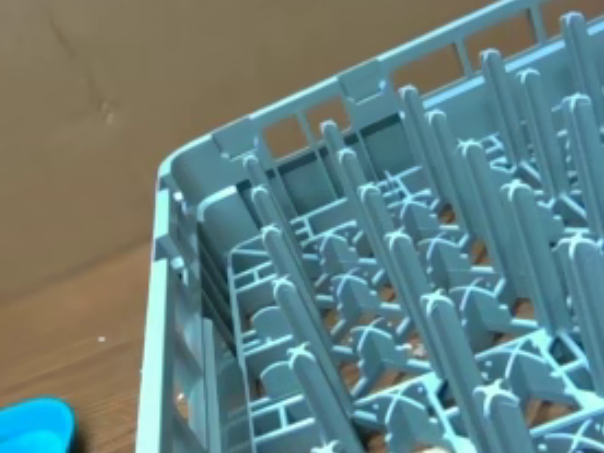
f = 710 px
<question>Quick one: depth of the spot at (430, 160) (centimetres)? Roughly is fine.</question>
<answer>47 centimetres.</answer>
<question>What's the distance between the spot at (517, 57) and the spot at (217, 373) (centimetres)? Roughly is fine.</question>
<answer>29 centimetres.</answer>
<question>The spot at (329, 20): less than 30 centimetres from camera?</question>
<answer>No.</answer>
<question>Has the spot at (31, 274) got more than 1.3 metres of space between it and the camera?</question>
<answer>No.</answer>
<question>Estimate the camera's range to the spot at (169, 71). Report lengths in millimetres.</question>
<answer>570 millimetres.</answer>
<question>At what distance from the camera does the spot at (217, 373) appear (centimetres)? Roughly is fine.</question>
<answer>34 centimetres.</answer>
